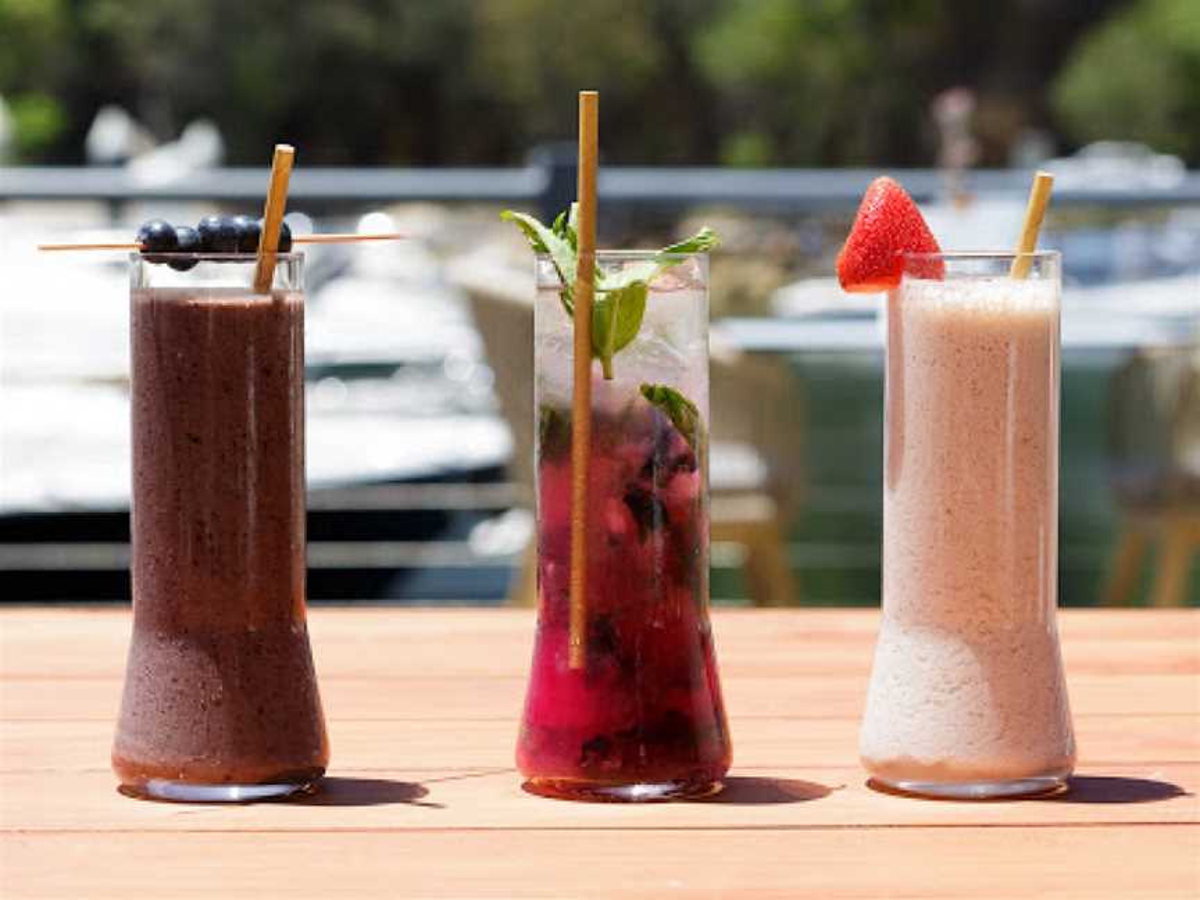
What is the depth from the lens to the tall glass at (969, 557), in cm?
106.1
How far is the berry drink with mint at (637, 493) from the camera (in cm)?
105.1
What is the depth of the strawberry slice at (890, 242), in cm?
105.5
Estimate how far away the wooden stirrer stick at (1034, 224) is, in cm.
105.6
